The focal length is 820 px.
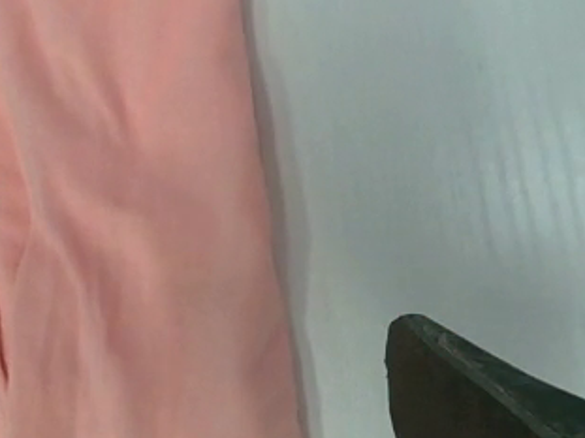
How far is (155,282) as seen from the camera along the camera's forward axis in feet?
0.769

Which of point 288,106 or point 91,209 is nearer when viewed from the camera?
point 288,106

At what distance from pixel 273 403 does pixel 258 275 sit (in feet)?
0.114

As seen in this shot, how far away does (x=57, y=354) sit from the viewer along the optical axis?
9.72 inches

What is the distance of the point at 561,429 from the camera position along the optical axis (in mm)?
95

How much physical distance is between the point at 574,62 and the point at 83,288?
0.147m

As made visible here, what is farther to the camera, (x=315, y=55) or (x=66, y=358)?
(x=66, y=358)

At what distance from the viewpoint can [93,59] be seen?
0.781ft

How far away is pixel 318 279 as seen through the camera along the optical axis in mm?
219

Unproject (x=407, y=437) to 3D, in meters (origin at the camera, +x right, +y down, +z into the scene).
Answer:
(0.019, 0.037, 0.141)

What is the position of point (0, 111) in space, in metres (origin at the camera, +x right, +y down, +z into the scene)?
(-0.093, -0.034, 0.249)

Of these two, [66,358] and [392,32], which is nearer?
[392,32]

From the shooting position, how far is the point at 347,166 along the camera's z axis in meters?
0.215

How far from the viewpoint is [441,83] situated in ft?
0.678

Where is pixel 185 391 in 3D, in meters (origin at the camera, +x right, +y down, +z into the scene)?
(-0.031, 0.050, 0.232)

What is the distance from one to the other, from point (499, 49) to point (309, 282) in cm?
7.4

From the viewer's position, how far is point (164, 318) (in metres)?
0.234

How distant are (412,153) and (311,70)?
3.5 cm

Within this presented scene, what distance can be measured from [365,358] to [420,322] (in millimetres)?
75

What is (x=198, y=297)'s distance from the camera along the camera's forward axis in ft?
0.755

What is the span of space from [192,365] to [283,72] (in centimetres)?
8.6
